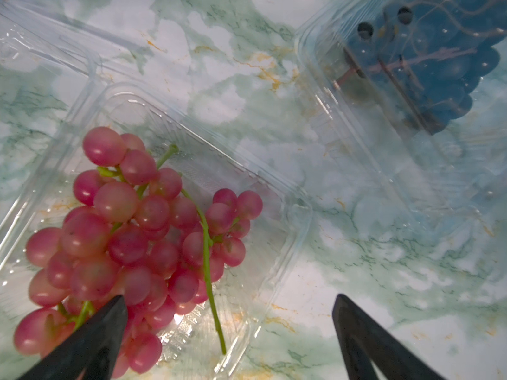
Question: Say how the jaws should travel, in their own frame, to arrive at the stem seen at (x=204, y=223).
Answer: left 0.5 inches, up 0.5 inches and forward 1.6 inches

Question: From the fingertips, how far forward (along the gripper axis) is the container seen at (x=407, y=67)?
Answer: 3.6 inches

Question: Is the container seen at (x=407, y=67) positioned to the left or right of the gripper in this frame?
Answer: right

